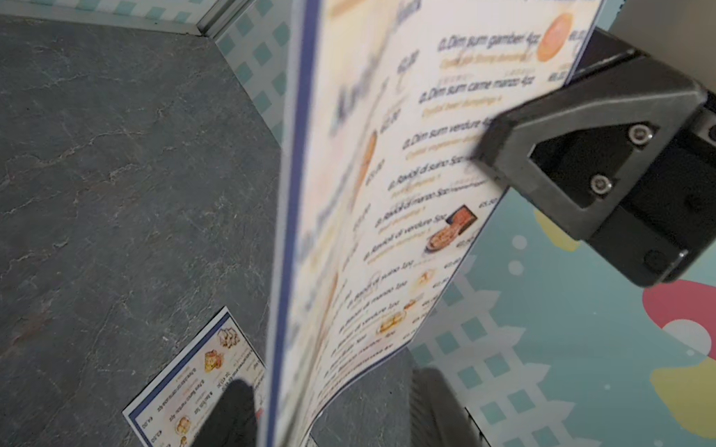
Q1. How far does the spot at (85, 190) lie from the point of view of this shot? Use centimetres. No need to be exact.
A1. 41 centimetres

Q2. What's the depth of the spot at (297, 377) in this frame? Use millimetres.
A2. 86 millimetres

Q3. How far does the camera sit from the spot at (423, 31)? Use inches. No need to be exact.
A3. 3 inches

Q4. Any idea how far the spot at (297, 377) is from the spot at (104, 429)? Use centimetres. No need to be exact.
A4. 33 centimetres

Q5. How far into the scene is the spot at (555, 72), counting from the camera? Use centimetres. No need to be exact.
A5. 14 centimetres

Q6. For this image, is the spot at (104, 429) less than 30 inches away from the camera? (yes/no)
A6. yes

